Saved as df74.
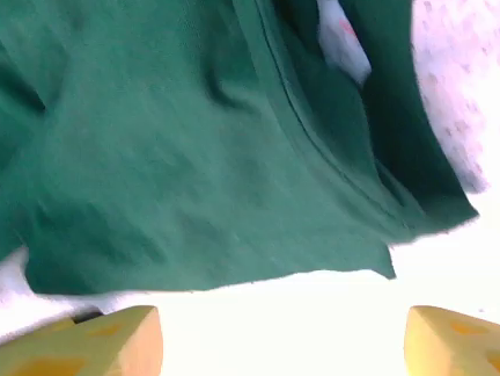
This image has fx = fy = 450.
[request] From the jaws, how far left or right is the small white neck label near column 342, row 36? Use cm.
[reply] Right by 2.1 cm
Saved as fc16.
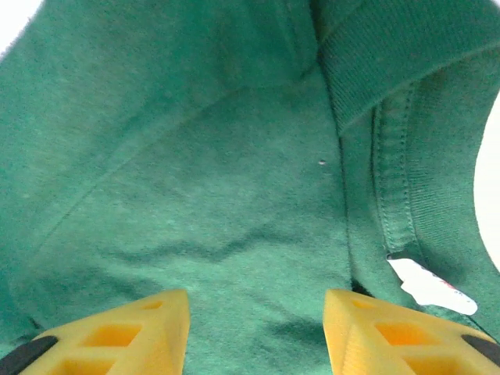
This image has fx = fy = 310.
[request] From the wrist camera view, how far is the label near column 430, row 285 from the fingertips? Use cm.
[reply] 6.9 cm
